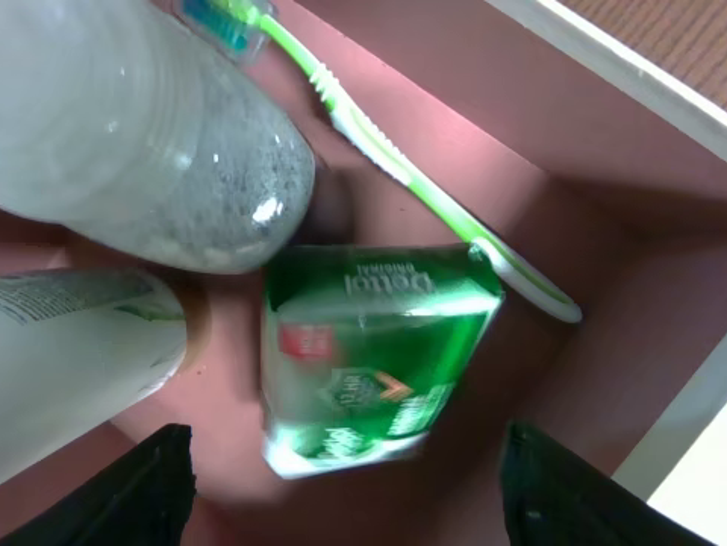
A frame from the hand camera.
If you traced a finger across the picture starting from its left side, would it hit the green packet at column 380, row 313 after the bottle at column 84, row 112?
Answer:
Yes.
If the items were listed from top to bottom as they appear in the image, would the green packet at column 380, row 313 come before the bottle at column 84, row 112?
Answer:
No.
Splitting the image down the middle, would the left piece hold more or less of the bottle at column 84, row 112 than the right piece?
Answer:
More.
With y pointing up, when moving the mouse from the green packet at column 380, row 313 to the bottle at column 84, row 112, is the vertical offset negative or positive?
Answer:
Positive.
